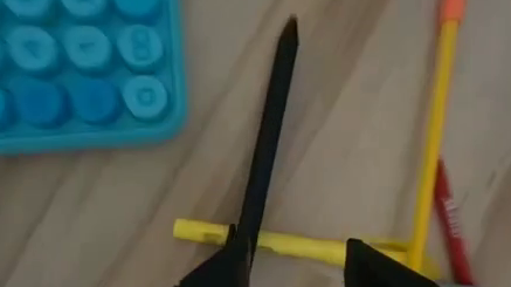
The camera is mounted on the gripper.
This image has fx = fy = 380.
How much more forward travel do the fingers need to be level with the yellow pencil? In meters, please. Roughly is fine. Close to 0.10 meters.
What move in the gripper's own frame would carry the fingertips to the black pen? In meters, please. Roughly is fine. To get to the black pen: 0.01 meters left, 0.02 meters up and 0.08 meters forward.
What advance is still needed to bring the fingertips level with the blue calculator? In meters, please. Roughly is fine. Approximately 0.05 meters.
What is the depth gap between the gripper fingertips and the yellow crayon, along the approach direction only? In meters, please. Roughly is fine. Roughly 0.07 meters.
